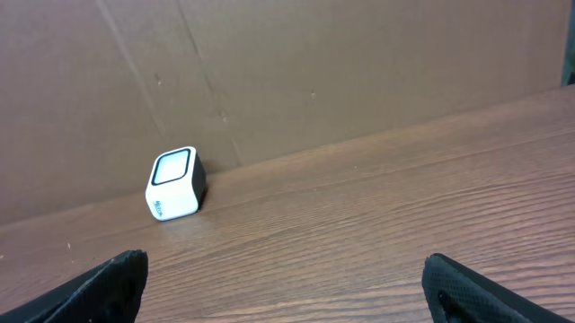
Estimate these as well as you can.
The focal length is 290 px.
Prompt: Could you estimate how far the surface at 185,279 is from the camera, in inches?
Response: 14.9 inches.

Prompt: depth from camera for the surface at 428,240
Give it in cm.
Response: 32.4 centimeters.

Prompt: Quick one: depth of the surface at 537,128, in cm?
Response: 46.2 centimeters.

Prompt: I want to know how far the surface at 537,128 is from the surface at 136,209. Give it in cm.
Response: 75.1 centimeters.

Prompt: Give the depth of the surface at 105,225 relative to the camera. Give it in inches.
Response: 23.0 inches.

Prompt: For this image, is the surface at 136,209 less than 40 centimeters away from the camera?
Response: No.

